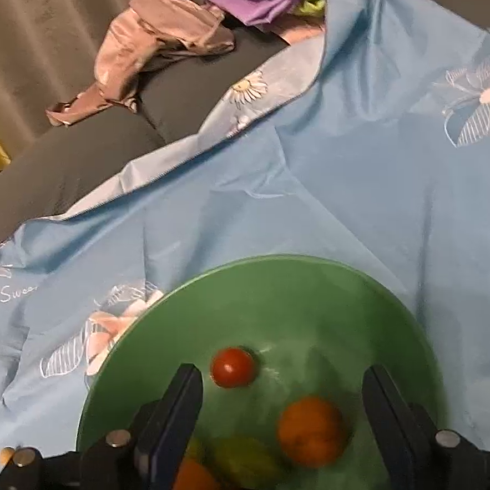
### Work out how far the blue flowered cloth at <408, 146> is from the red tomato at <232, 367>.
34.7 centimetres

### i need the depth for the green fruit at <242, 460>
17.5 centimetres

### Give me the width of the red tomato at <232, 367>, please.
3.3 centimetres

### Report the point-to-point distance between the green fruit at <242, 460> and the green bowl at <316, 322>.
10.0 centimetres

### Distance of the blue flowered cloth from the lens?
39.4 centimetres

